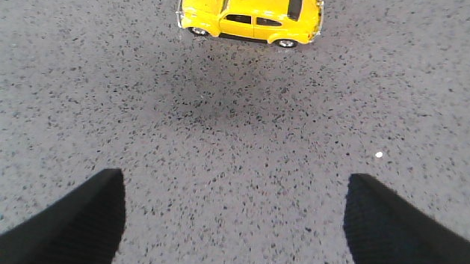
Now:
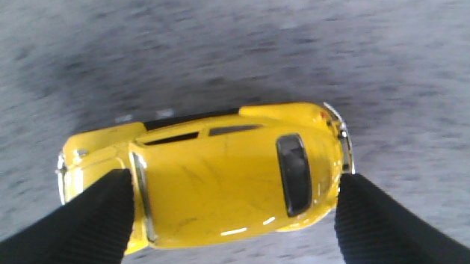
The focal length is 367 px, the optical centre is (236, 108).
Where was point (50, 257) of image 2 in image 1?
on the gripper
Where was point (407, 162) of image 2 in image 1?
out of view
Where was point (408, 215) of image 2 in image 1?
on the gripper
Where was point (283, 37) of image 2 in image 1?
out of view
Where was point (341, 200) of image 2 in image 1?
on the gripper
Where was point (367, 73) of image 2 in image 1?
out of view
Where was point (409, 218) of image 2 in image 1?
on the gripper
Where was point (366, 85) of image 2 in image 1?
out of view
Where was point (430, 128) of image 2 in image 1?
out of view
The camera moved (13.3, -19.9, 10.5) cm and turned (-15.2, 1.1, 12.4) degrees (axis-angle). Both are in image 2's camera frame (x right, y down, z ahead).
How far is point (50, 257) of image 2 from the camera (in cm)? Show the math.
Same point in image 1: it moves with the camera, so can't triangulate
Depth by eye ≈ 6.9 cm
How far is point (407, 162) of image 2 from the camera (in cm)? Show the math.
Same point in image 1: out of view, so can't triangulate
Depth by eye ≈ 14.6 cm
